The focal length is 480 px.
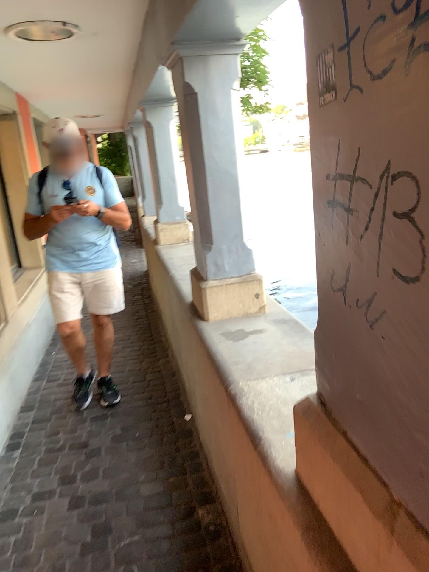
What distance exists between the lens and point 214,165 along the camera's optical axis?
1.96m

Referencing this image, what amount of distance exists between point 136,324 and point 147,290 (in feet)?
1.08

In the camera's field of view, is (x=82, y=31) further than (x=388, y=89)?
Yes

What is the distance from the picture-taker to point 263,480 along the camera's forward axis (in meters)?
1.18

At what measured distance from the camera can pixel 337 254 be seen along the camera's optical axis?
0.80 meters

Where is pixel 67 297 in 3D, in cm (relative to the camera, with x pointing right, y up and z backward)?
(-82, -7, -265)

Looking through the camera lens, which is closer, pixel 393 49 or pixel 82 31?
pixel 393 49

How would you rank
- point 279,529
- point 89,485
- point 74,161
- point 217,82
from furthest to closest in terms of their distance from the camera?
point 74,161, point 89,485, point 217,82, point 279,529

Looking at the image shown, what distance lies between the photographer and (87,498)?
2.09 m

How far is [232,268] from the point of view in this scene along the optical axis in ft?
6.83

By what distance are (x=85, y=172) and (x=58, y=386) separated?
143 centimetres

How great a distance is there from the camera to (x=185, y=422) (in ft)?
8.53

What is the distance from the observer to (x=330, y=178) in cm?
77

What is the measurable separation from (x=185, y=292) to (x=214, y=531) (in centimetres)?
122

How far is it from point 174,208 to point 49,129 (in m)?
1.46

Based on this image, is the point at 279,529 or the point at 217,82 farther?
the point at 217,82

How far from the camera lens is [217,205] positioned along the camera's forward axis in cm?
200

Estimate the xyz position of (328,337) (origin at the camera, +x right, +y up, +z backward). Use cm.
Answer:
(21, -10, -90)

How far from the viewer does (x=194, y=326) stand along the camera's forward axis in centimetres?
210

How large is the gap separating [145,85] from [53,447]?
251cm

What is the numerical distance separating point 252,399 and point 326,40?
1.00 m

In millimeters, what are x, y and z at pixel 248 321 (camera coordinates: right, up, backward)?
(140, -160, -2047)

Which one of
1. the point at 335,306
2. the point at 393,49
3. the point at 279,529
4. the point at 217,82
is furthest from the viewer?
the point at 217,82
